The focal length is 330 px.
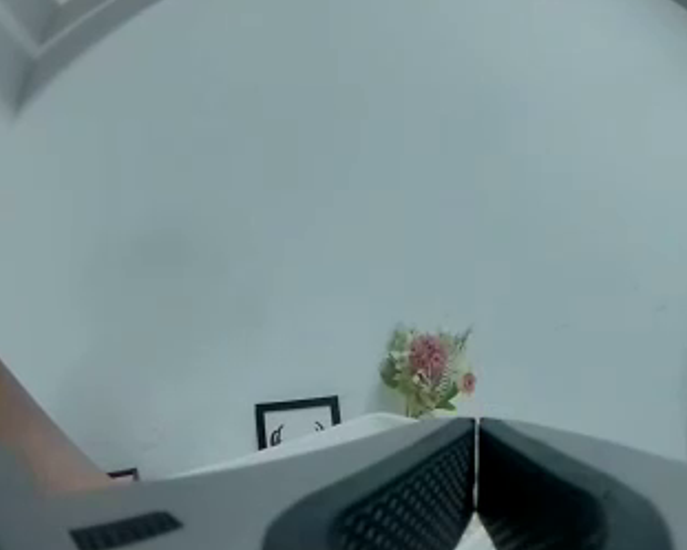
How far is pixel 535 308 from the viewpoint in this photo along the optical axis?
2.077 feet

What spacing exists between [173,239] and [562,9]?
1242mm

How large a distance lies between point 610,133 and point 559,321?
589mm

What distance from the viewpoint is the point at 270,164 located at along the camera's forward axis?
641mm

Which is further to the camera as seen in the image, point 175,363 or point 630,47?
point 630,47

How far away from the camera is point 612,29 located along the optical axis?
727mm

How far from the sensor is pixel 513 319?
2.065 feet

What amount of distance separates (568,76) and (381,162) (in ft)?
2.082

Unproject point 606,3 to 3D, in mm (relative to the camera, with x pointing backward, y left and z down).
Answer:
(-740, -876, -1046)

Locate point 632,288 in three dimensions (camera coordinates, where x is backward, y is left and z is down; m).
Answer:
(-0.644, -0.735, 0.048)

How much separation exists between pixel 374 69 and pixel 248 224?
418mm

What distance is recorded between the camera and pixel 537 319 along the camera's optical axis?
63.0 cm

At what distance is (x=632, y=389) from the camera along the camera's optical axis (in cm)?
61.9

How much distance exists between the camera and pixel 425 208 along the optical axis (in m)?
0.643

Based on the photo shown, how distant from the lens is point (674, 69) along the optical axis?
73.3 centimetres

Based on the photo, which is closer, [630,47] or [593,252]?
[593,252]

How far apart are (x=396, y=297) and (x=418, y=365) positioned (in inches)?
7.15

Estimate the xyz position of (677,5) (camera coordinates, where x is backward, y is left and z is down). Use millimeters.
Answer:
(-785, -1523, -1415)

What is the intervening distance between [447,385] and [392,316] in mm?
186

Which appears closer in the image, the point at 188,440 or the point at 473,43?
the point at 188,440

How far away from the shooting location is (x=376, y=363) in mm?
613
